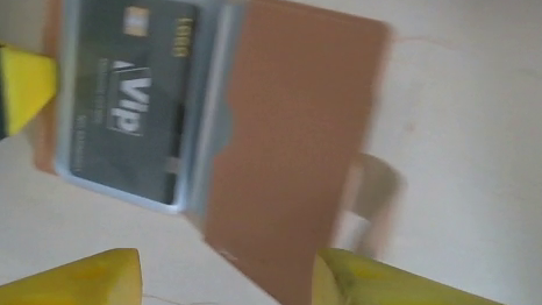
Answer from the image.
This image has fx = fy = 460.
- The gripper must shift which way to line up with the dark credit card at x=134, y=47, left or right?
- left
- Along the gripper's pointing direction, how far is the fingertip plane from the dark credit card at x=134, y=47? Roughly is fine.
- I'd say 0.11 m.
